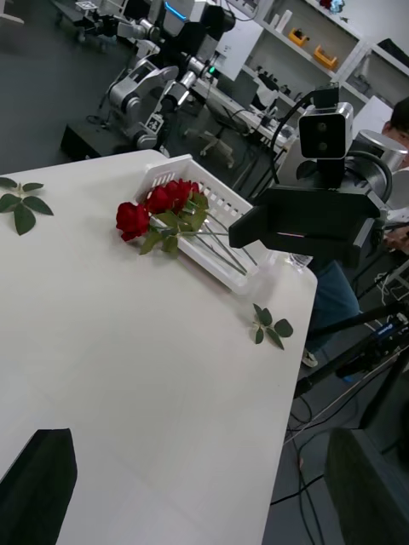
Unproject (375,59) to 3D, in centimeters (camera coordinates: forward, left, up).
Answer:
(427.5, -223.3, 277.0)

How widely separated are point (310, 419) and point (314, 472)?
276mm

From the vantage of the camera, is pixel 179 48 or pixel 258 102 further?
pixel 258 102

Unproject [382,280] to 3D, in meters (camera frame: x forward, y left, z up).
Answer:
(3.736, -2.018, -0.089)

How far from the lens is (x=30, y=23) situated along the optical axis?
154.02 inches

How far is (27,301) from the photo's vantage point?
1.637ft

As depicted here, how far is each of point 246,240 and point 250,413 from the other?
36.9 cm

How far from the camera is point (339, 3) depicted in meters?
4.308

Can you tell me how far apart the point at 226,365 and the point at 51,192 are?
0.511m

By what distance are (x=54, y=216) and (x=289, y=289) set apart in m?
0.640

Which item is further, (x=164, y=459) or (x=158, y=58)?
(x=158, y=58)

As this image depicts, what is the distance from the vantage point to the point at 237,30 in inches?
101.32

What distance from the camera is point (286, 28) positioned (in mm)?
4722

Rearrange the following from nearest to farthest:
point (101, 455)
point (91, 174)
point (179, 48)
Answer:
1. point (101, 455)
2. point (91, 174)
3. point (179, 48)

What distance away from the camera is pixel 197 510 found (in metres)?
0.417

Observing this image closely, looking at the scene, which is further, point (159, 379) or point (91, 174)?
point (91, 174)

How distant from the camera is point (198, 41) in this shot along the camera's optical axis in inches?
76.49

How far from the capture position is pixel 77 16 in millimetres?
4619

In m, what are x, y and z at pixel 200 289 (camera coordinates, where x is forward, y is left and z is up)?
(0.741, 0.004, -0.038)

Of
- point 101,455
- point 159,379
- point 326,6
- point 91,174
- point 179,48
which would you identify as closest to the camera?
point 101,455

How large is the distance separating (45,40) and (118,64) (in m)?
1.084

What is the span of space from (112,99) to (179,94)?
1.338ft

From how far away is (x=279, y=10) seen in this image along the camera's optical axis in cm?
467.8
